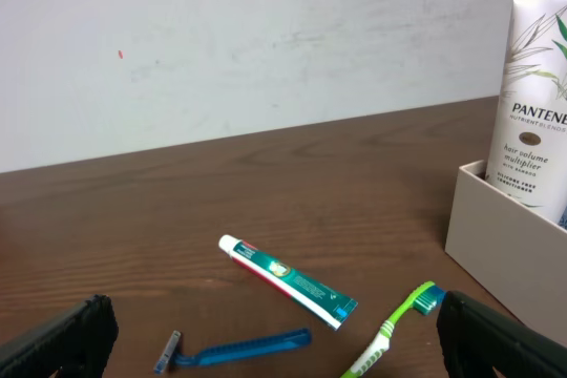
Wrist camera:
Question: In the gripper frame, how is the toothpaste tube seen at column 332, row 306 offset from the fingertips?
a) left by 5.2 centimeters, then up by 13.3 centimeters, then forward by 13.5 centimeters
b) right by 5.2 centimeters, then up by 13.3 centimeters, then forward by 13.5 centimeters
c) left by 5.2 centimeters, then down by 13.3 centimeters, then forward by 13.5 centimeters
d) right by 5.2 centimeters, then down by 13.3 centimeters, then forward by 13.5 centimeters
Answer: d

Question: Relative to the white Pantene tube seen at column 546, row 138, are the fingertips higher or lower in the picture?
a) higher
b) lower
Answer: b

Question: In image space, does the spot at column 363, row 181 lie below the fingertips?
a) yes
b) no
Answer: b

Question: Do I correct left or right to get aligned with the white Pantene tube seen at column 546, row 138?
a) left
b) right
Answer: b

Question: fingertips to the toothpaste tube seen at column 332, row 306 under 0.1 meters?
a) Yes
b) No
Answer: b

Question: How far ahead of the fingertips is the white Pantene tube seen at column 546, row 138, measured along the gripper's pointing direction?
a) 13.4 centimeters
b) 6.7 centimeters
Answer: a

